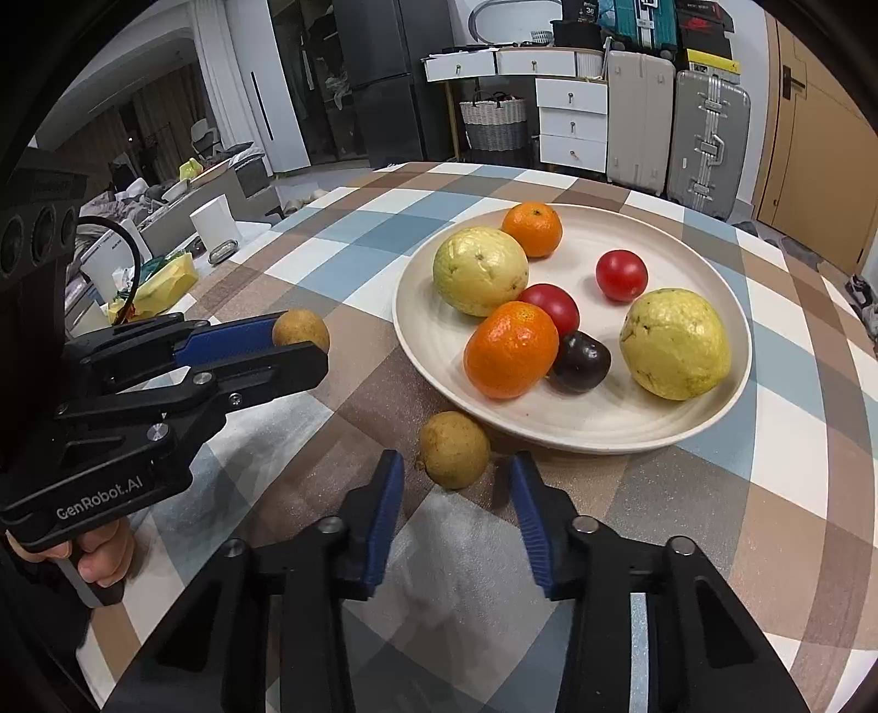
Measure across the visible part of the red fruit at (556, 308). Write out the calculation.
Real size ≈ 2.9 cm
Edge pixels: (531, 286), (578, 327)
Apparent size = √((578 − 531)² + (327 − 286)²) = 62 px
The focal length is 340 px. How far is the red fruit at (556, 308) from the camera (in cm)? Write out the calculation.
Distance from the camera = focal length × real size / apparent size = 340 × 2.9 / 62 = 15.9 cm
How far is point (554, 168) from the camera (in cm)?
158.6
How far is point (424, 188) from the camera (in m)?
0.348
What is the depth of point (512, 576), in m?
0.105
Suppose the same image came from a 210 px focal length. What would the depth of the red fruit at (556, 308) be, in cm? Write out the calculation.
Distance from the camera = focal length × real size / apparent size = 210 × 2.9 / 62 = 9.8 cm
